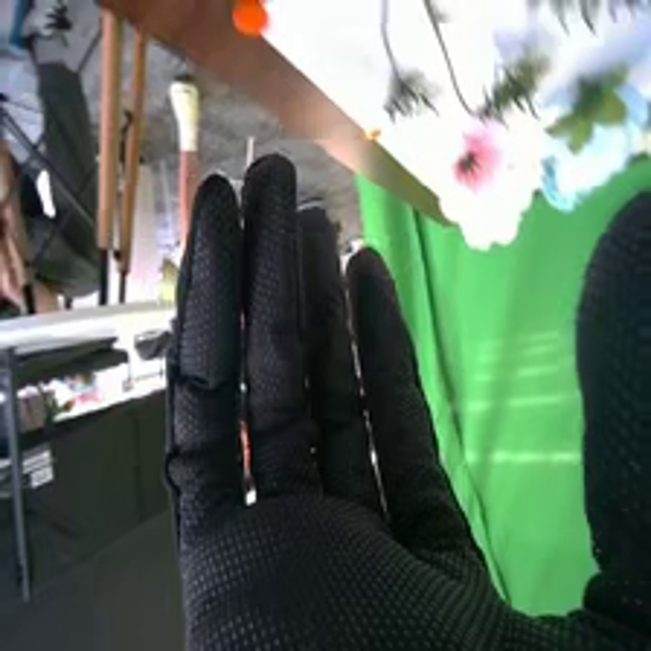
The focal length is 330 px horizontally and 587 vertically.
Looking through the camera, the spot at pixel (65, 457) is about 697 mm away.
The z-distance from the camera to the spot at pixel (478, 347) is 1292 mm.
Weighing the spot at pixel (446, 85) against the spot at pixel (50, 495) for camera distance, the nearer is the spot at pixel (446, 85).
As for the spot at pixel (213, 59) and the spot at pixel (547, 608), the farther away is the spot at pixel (547, 608).
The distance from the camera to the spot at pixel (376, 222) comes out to 1450 mm.
